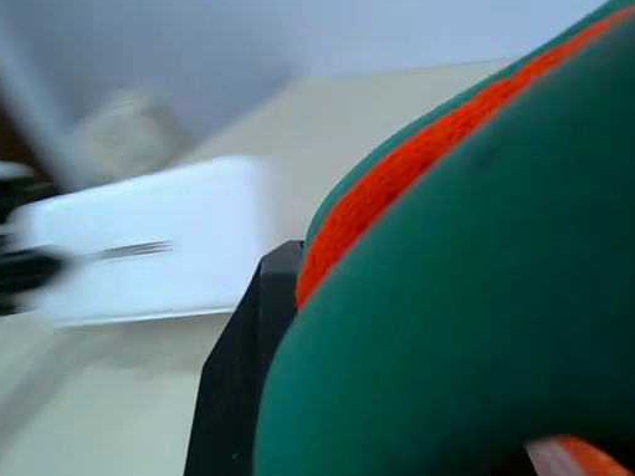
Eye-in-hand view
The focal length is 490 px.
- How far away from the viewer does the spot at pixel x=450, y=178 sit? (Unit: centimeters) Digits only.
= 6.2
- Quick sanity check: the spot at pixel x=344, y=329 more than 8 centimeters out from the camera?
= No
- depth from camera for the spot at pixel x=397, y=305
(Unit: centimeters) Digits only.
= 6.0
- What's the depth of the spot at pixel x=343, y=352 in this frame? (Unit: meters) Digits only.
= 0.061
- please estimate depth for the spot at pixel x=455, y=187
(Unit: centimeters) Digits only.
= 6.1
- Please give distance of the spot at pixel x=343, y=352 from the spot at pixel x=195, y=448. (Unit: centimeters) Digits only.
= 2.5
